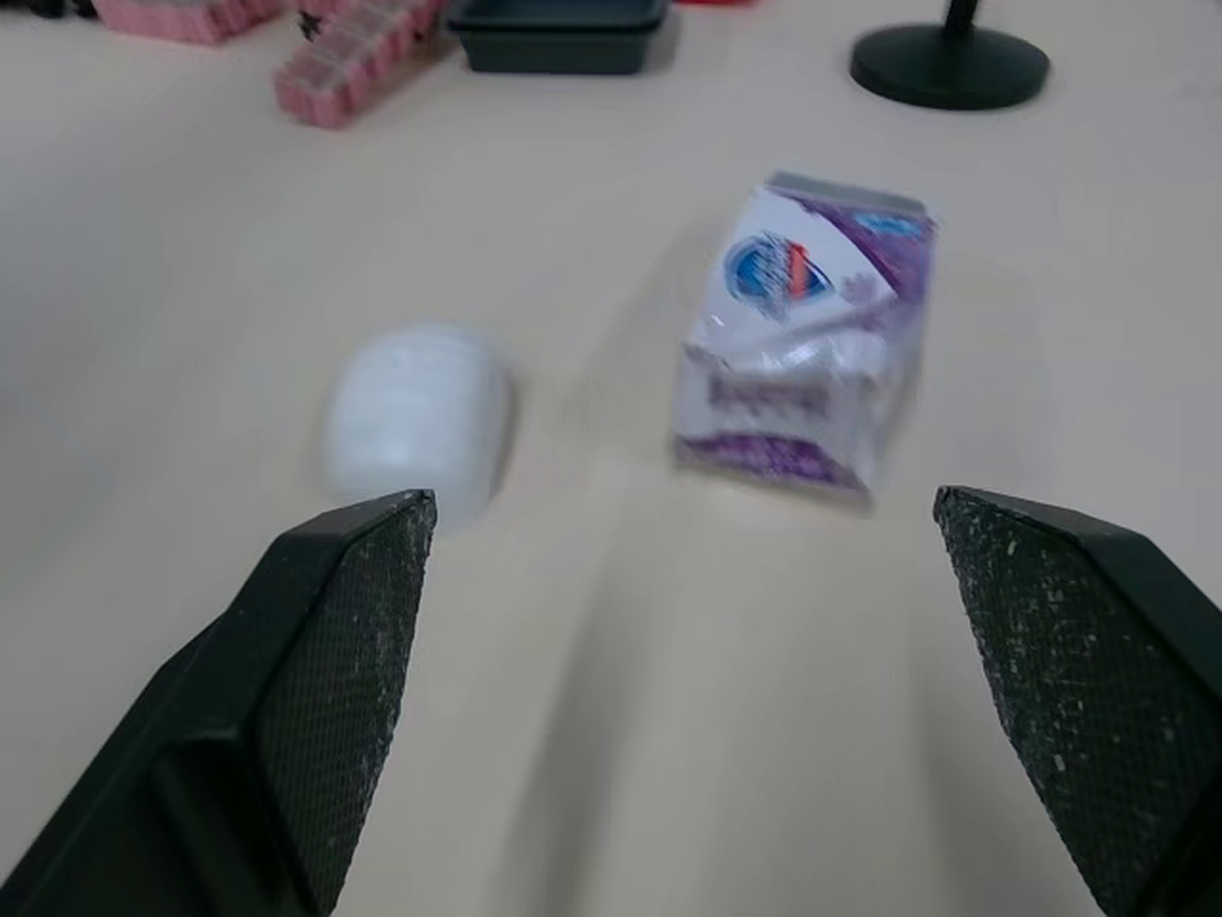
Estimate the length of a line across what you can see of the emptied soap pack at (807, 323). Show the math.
Physical span ≈ 8.2 cm
Edge pixels: (774, 482), (836, 186)
Apparent span = √((836 - 774)² + (482 - 186)²) = 302 px
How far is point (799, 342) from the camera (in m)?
0.180
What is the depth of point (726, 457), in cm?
19.9
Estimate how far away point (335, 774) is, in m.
0.068
